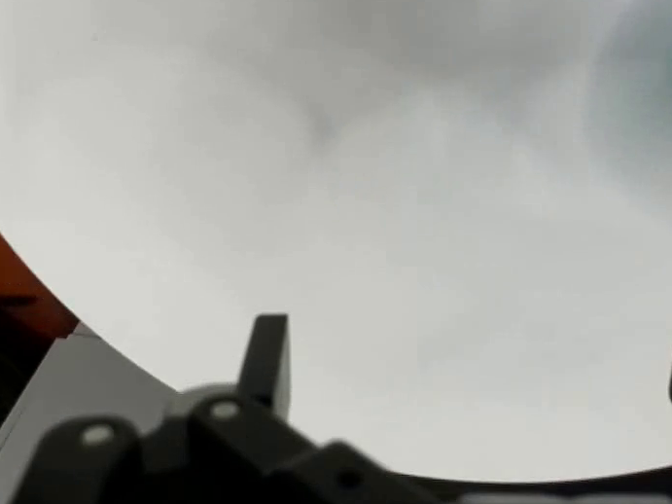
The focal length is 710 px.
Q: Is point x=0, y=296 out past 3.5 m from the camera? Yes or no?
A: No.
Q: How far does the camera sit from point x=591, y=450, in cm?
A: It's 50.8 cm away.
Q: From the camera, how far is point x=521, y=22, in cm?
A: The depth is 32.7 cm.
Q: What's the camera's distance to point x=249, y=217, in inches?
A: 16.4 in, roughly.
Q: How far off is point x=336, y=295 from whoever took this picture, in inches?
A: It's about 17.6 in away.
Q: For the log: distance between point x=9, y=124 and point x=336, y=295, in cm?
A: Somewhere around 21.0 cm.
